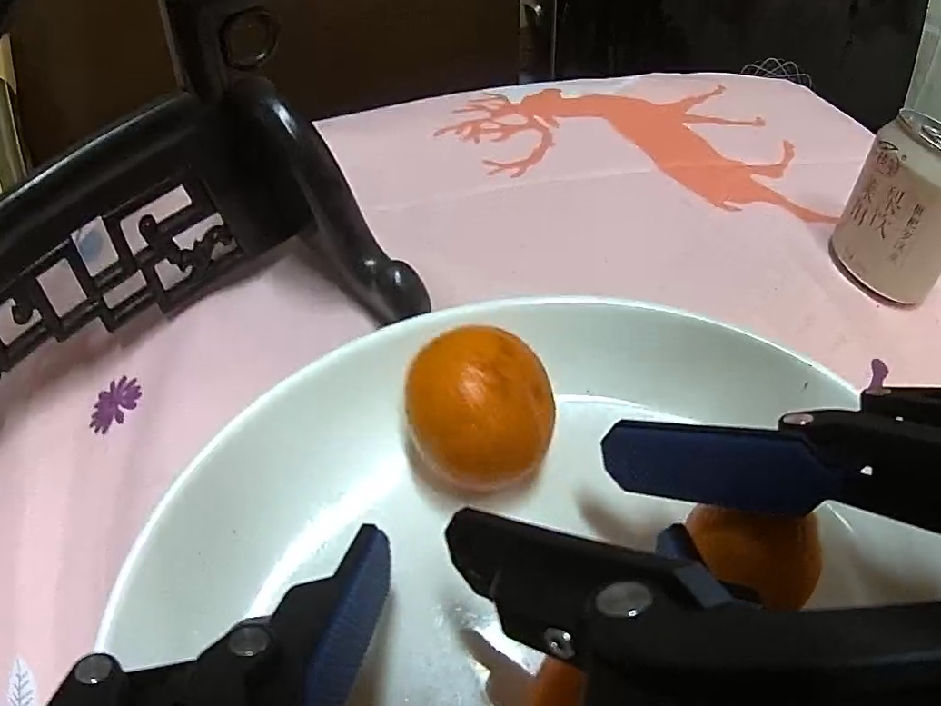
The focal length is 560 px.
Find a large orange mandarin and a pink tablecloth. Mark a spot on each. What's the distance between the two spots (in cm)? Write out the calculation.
Large orange mandarin: pixel (480, 420), depth ≈ 13.7 cm
Pink tablecloth: pixel (610, 240), depth ≈ 25.1 cm
Difference across the image ≈ 9.3 cm
Depth difference = 25.1 - 13.7 = 11.4 cm
Straight-line distance = sqrt(difference across the image^2 + depth difference^2) = sqrt(9.3^2 + 11.4^2) = 14.7 cm
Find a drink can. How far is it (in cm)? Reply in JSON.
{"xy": [906, 223], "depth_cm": 21.1}
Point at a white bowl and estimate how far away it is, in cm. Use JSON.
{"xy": [229, 469], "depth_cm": 13.5}
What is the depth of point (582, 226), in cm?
25.6
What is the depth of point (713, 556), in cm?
12.5
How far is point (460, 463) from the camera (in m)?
0.141
